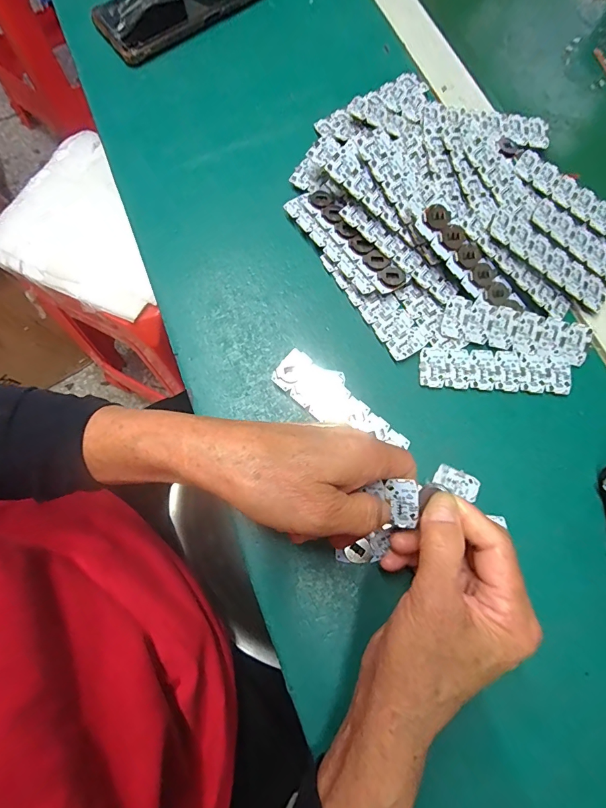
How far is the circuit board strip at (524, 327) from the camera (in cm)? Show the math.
Edge pixels: (442, 318), (590, 343)
Real size ≈ 11.1 cm
Size in the image = √((590 - 442)² + (343 - 318)²) = 150 px
Focal length ≈ 400 px
Distance from the camera = focal length · real size / size in the image = 400 · 11.1 / 150 = 29.6 cm
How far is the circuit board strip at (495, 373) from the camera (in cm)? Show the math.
Edge pixels: (418, 366), (571, 374)
Real size ≈ 11.2 cm
Size in the image = √((571 - 418)² + (374 - 366)²) = 153 px
Distance from the camera = focal length · real size / size in the image = 400 · 11.2 / 153 = 29.3 cm
